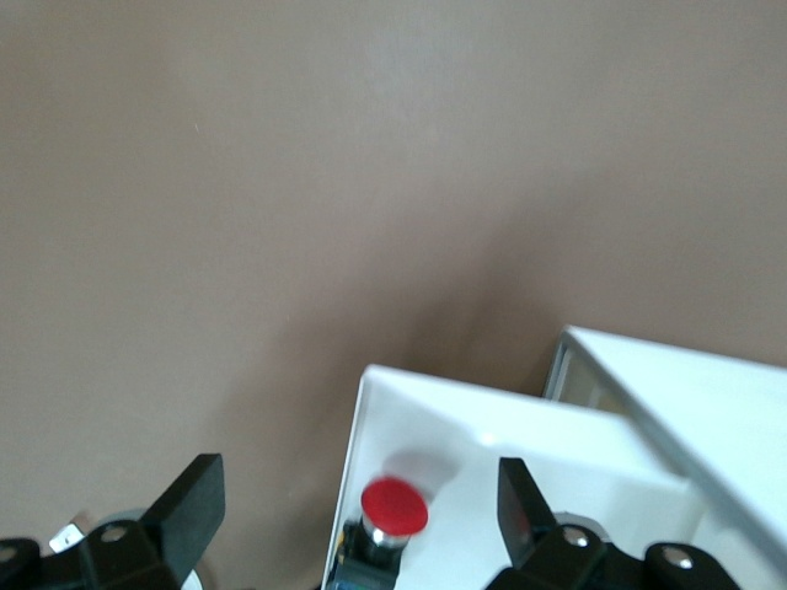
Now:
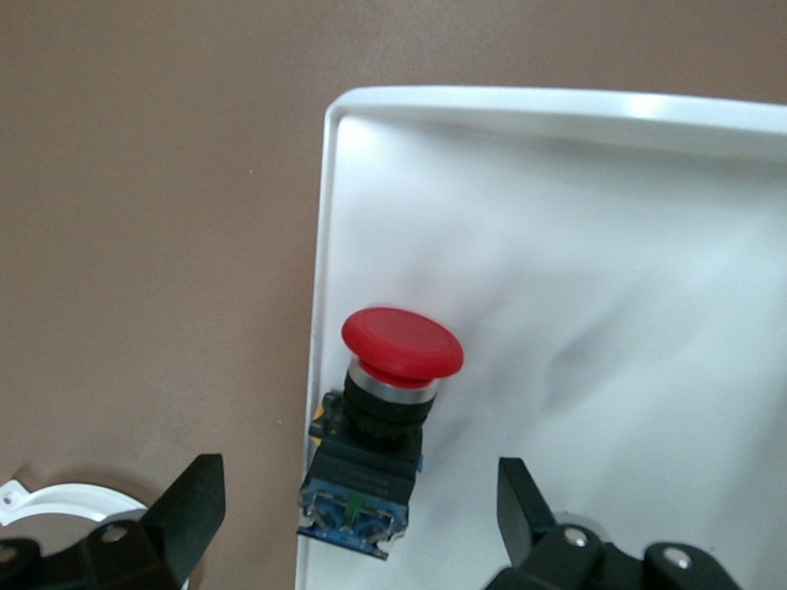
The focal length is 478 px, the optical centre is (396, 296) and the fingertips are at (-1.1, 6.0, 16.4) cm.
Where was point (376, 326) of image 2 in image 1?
[380, 497]
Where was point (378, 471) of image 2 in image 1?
[374, 577]
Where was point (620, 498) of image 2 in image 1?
out of view
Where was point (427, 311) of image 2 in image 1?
[414, 483]
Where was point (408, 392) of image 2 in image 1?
[392, 540]
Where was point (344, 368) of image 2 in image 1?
[362, 515]
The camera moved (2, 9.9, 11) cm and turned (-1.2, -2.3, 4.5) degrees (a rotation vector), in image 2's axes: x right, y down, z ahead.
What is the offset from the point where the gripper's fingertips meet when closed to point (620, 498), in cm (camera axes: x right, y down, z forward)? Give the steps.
Match in image 1: out of view, so can't triangulate
Depth by eye ~ 17.3 cm
Right of the camera = (x - centre x) * depth / focal length = (620 - 396) * 17.3 / 478 = 8.1 cm
Down from the camera = (y - centre y) * depth / focal length = (498 - 296) * 17.3 / 478 = 7.3 cm
Offset = (right, down, depth) - fingertips = (8.1, 7.3, 17.3) - (-1.1, 6.0, 16.4) = (9.2, 1.3, 0.9) cm
Between the fingers? no
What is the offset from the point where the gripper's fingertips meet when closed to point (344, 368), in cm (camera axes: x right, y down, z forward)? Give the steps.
Match in image 1: (362, 515)
Lens distortion: small
Without the rotation = (362, 515) rotated by (1.2, 2.3, -4.5) degrees = (398, 504)
Disparity in y = 504 - 368 = 136 px
Pixels from centre = 504 - 296 = 208 px
Depth = (focal length * move down - pixels from centre * move ahead) / disparity = (478 * 9.9 - 208 * 11) / 136 = (4732.2 - 2288) / 136 = 2444.2 / 136 = 18.0 cm
Right of the camera = (x - centre x) * depth / focal length = (344 - 396) * 18.0 / 478 = -2.0 cm
Down from the camera = (y - centre y) * depth / focal length = (368 - 296) * 18.0 / 478 = 2.7 cm
Offset = (right, down, depth) - fingertips = (-2.0, 2.7, 18.0) - (-1.1, 6.0, 16.4) = (-0.9, -3.3, 1.6) cm
Between the fingers? no
